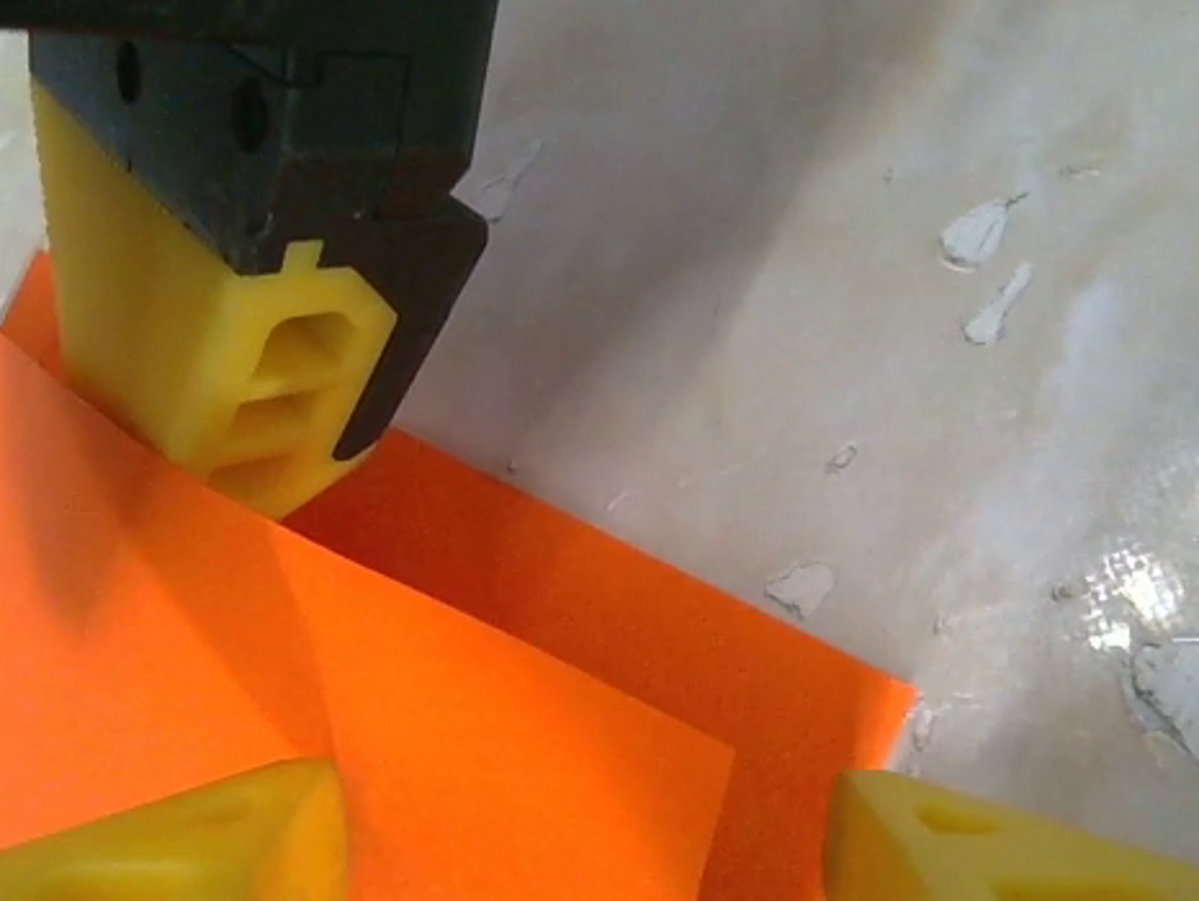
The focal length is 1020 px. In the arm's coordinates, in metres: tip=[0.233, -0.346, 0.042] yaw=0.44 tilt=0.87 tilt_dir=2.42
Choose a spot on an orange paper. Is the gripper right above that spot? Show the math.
Orange paper: at (178, 644)
Spot straight below the gripper: (586, 818)
Gap right in the picture ≈ -0.043 m
Gap up in the picture ≈ 0.017 m
Picture right, in the arm's axes = (cos(yaw), sin(yaw)) = (cos(0.44), sin(0.44)) = (0.905, 0.426)
Picture up, in the arm's axes = (-sin(yaw), cos(yaw)) = (-0.426, 0.905)
Move = gap right · picture right + gap up · picture up = -0.043 · (0.905, 0.426) + 0.017 · (-0.426, 0.905) = (-0.046, -0.003) m
Target = tip + move = (0.233, -0.346) + (-0.046, -0.003) = (0.187, -0.349) m
Length of the move = √((-0.046)² + (-0.003)²) = 0.046 m
Lined up (within 0.02 m)? 0.046 ≥ 0.02, so no
